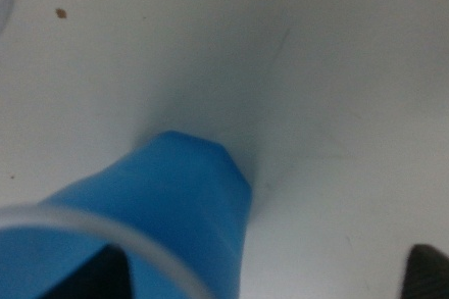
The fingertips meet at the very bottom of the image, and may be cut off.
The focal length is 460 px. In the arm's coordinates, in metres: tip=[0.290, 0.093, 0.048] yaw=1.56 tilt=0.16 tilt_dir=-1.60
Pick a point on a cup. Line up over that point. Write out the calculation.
Cup: pixel (159, 242)
Spot straight below the gripper: (277, 215)
Error right in the picture ≈ -0.026 m
Error up in the picture ≈ 0.012 m (measured parallel to the ground, though from here the point appears below the landing spot)
Picture right, in the arm's axes = (cos(yaw), sin(yaw)) = (cos(1.56), sin(1.56)) = (0.011, 1.000)
Picture up, in the arm's axes = (-sin(yaw), cos(yaw)) = (-1.000, 0.011)
Move = error right × picture right + error up × picture up = -0.026 × (0.011, 1.000) + 0.012 × (-1.000, 0.011) = (-0.012, -0.026) m
Target = tip + move = (0.290, 0.093) + (-0.012, -0.026) = (0.278, 0.067) m
Distance to move = √((-0.012)² + (-0.026)²) = 0.029 m
Already lined up (within 0.02 m)? 0.029 ≥ 0.02, so no
